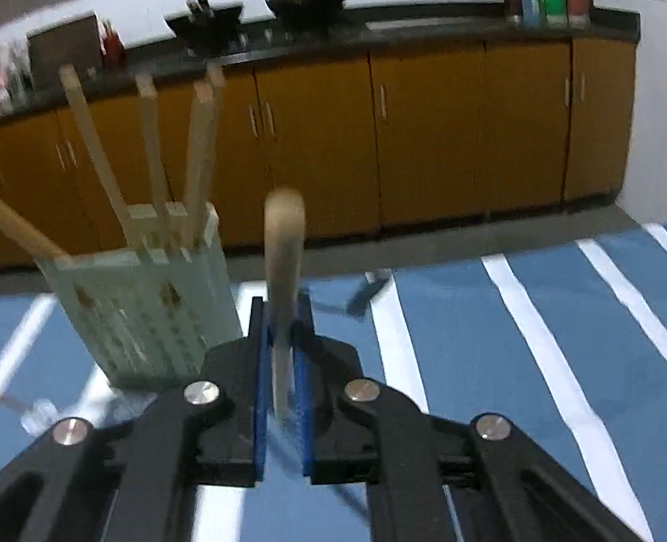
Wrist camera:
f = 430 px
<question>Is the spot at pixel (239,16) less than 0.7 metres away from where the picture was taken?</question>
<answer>no</answer>
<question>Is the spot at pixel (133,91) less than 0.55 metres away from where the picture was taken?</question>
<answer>no</answer>
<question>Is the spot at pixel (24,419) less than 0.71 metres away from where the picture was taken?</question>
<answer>yes</answer>
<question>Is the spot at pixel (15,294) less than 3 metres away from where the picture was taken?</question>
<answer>yes</answer>
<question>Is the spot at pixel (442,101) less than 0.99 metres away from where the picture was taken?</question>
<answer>no</answer>
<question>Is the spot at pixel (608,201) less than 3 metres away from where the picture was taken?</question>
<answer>yes</answer>
